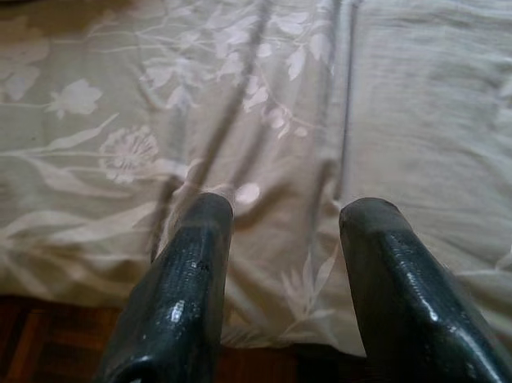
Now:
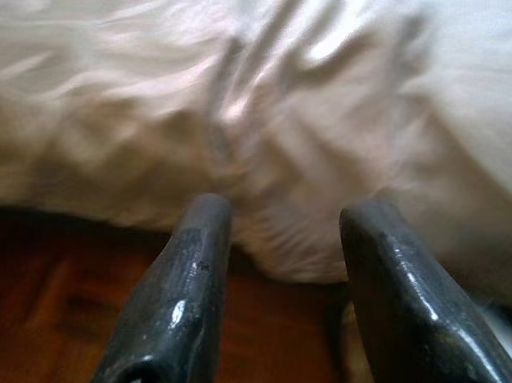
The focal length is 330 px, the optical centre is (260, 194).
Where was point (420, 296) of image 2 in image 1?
on the gripper
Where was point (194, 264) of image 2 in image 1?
on the gripper
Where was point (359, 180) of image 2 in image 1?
[283, 312]
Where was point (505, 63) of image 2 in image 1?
[409, 194]
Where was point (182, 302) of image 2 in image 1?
on the gripper
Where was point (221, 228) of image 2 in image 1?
on the gripper
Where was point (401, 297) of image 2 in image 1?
on the gripper
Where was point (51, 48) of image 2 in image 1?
out of view
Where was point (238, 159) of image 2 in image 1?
hidden
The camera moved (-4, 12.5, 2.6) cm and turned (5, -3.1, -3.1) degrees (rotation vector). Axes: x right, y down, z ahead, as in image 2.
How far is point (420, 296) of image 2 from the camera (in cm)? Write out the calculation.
Same point in image 1: it moves with the camera, so can't triangulate
Depth by eye ≈ 5.9 cm
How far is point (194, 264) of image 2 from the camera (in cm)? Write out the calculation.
Same point in image 1: it moves with the camera, so can't triangulate
Depth by eye ≈ 6.3 cm
